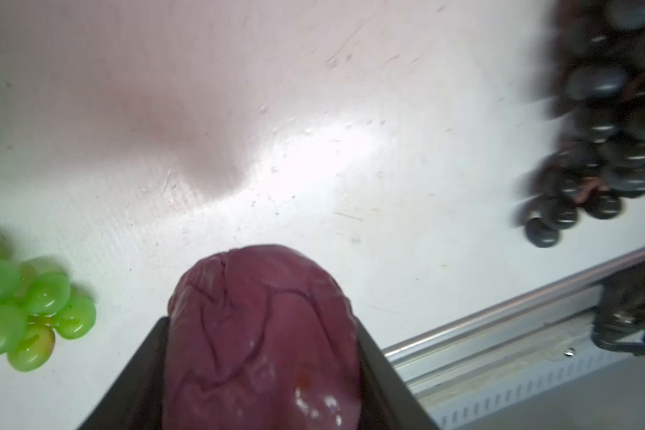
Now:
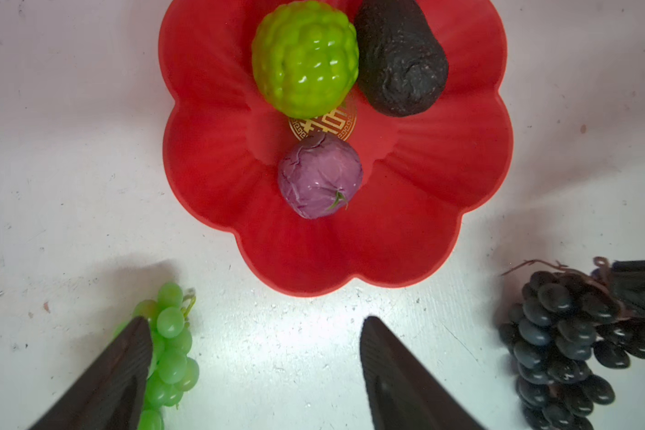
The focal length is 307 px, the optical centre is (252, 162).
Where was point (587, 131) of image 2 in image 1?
out of view
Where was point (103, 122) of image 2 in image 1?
out of view
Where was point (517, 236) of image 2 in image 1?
out of view
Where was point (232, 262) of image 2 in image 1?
out of view
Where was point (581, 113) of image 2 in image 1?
out of view
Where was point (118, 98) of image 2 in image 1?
out of view
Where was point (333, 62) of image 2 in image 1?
out of view
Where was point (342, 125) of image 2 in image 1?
out of view
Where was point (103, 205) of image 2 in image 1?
out of view
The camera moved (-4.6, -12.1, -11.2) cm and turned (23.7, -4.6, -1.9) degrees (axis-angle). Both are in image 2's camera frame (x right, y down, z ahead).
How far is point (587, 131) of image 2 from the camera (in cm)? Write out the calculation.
In image 1: out of view, so can't triangulate
Depth ≈ 28.5 cm
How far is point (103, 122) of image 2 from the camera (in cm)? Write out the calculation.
In image 1: out of view, so can't triangulate
Depth ≈ 24.0 cm
